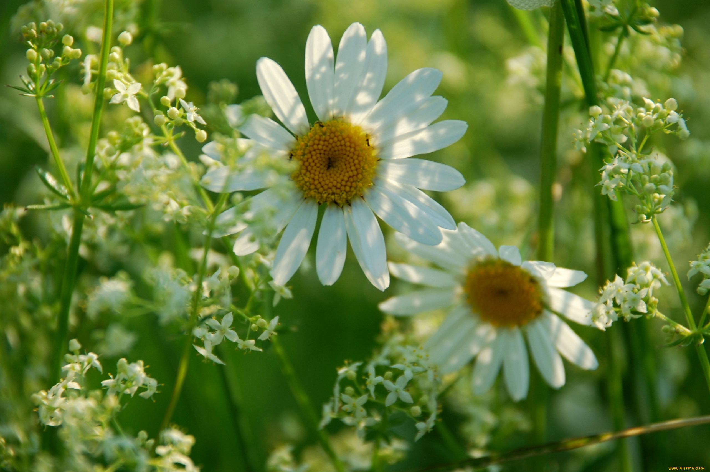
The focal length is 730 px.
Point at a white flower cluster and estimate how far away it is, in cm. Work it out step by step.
Position in the image: (391, 386)
Endpoints: (323, 407), (438, 375)
Apparent size = √((438 - 323)² + (407 - 375)²) = 119 px
Real size ≈ 2.0 cm
Distance from the camera = focal length × real size / apparent size = 730 × 2.0 / 119 = 12.3 cm
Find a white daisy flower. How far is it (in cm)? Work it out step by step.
Position in the image: (350, 157)
Endpoints: (331, 283), (363, 27)
Apparent size = √((363 - 331)² + (283 - 27)²) = 258 px
Real size ≈ 4.5 cm
Distance from the camera = focal length × real size / apparent size = 730 × 4.5 / 258 = 12.7 cm
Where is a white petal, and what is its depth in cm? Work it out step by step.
Position in the image: (319, 72)
Endpoints: (317, 25), (322, 120)
Apparent size = √((322 - 317)² + (120 - 25)²) = 95 px
Real size ≈ 1.7 cm
Distance from the camera = focal length × real size / apparent size = 730 × 1.7 / 95 = 13.1 cm
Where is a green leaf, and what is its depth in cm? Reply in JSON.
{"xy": [48, 206], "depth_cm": 11.0}
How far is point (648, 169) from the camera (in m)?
0.12
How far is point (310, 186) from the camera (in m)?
0.13
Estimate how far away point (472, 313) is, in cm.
14.5
